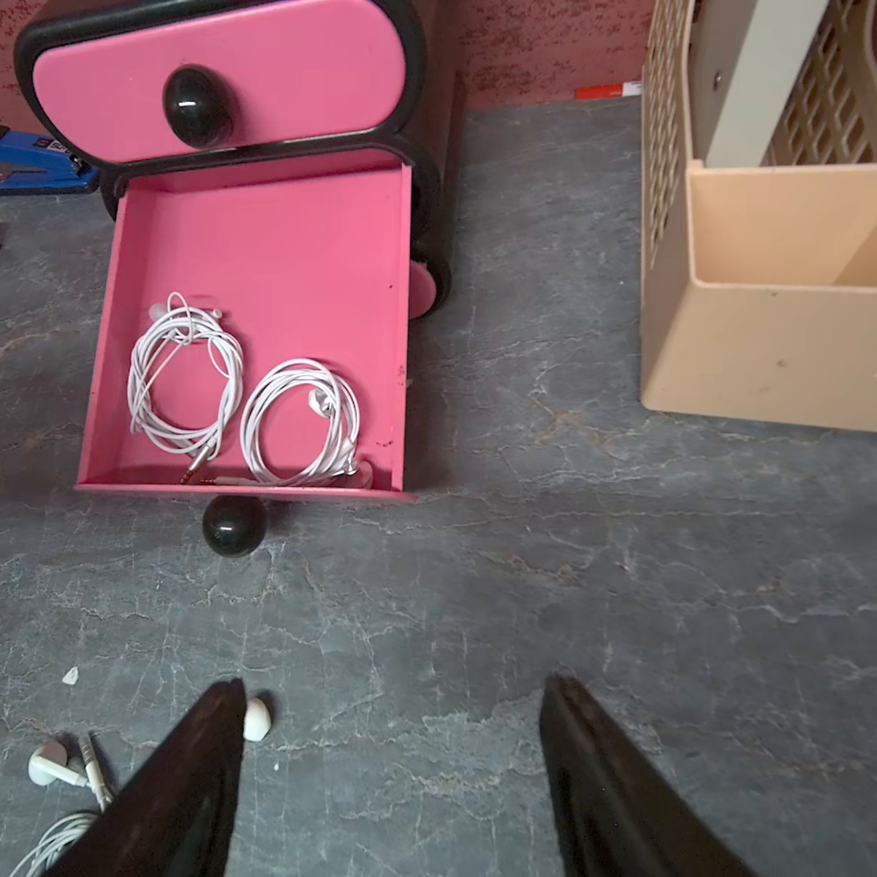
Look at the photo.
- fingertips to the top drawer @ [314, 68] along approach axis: 18.7 cm
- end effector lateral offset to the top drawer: Left by 3.2 cm
